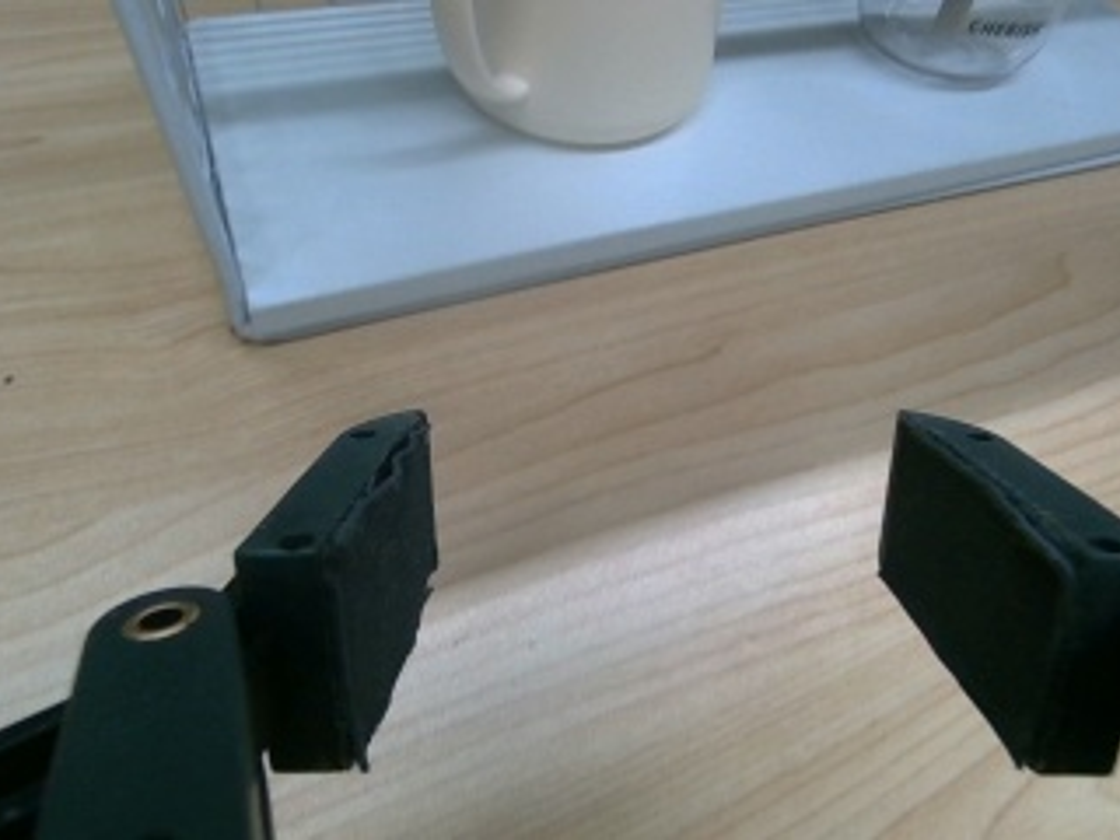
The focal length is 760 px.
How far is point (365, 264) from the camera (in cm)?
19.9
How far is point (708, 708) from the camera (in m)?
0.152
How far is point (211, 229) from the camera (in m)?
0.168
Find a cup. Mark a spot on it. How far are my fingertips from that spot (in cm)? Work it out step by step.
Where the fingertips would meet: at (649, 470), depth ~ 11.4 cm
Cup: at (582, 68), depth ~ 21.9 cm
Forward = object depth - fingertip depth = 21.9 - 11.4 = 10.5 cm
Right of the fingertips ~ -1.0 cm
Down from the fingertips ~ -10.9 cm
Straight-line distance = sqrt(forward**2 + right**2 + down**2) = sqrt(10.5**2 + (-1.0)**2 + (-10.9)**2) = 15.2 cm
